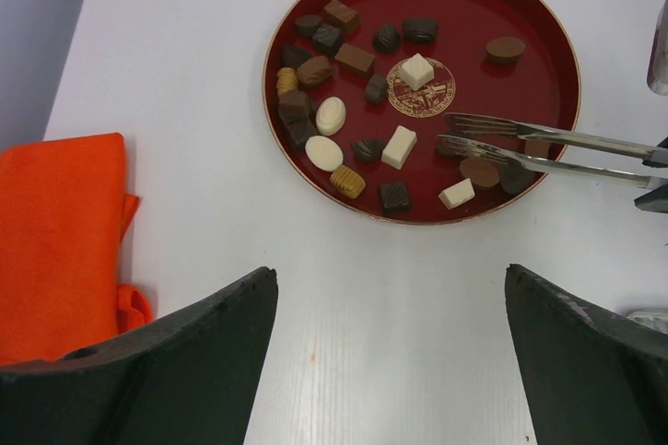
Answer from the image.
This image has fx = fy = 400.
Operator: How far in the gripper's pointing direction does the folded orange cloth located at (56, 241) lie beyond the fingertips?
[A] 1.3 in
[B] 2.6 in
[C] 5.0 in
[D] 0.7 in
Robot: [C]
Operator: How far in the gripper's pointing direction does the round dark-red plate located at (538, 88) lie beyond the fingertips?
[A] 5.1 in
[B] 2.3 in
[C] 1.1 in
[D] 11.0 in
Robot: [D]
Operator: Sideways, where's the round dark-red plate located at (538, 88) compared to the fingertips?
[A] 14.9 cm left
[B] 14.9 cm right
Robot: [B]
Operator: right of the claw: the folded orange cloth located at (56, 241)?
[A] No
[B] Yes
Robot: [A]
